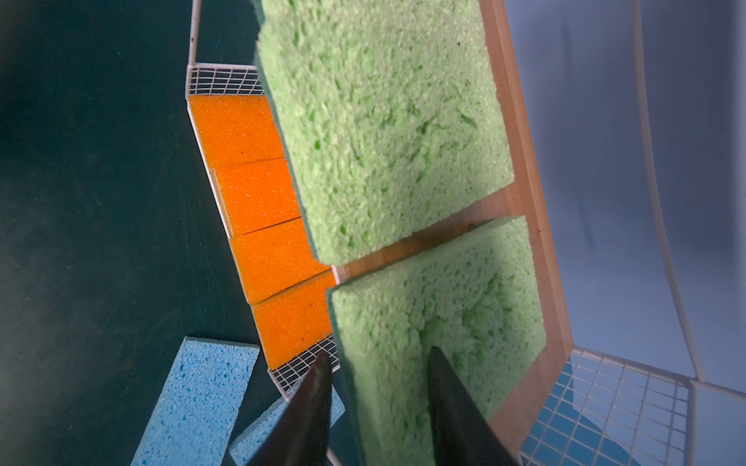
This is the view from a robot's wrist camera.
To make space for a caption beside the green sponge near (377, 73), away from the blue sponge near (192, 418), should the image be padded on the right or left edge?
right

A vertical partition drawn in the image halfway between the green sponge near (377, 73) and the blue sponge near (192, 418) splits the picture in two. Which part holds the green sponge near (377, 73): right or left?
right

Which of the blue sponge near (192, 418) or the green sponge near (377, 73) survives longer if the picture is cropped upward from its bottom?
the green sponge

